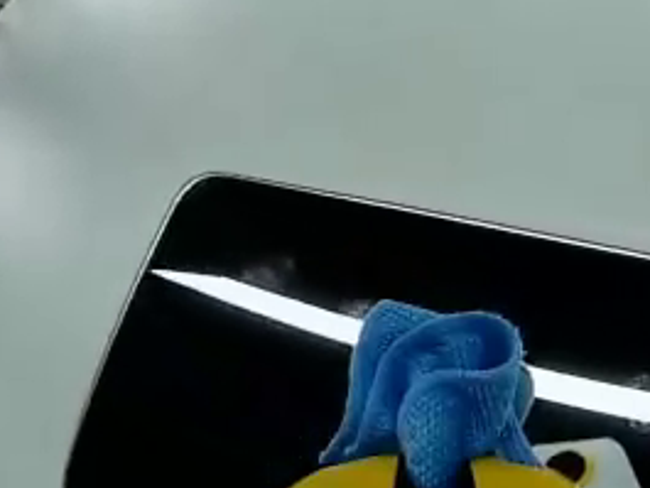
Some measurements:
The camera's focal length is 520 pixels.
### Which is more close to camera, pixel (580, 356) or the bunched blue cleaning cloth at (437, 388)?
bunched blue cleaning cloth at (437, 388)

### Find the depth of pixel (334, 182). I need it in millimetres. Digits only.
190

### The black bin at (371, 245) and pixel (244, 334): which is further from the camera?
black bin not found

